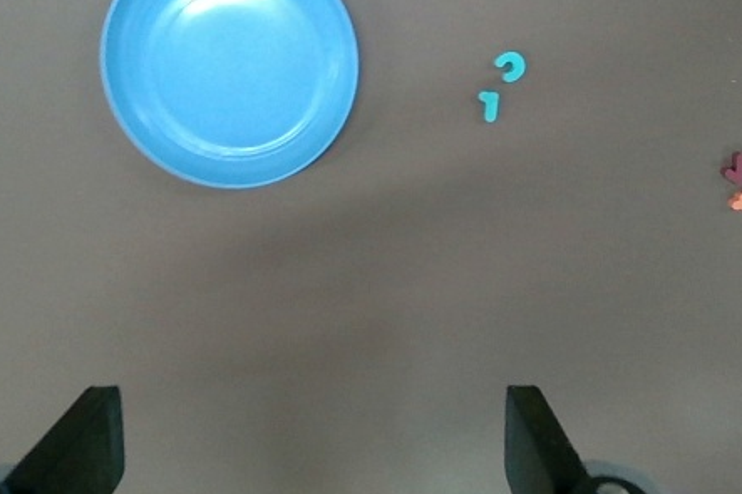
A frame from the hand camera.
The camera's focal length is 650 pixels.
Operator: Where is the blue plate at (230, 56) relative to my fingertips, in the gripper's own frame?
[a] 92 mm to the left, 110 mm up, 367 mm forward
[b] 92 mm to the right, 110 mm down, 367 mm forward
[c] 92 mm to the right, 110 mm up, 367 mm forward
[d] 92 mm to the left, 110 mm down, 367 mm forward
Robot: [a] 92 mm to the left, 110 mm up, 367 mm forward
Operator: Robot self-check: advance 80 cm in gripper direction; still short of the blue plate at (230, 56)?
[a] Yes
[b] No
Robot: [b] No
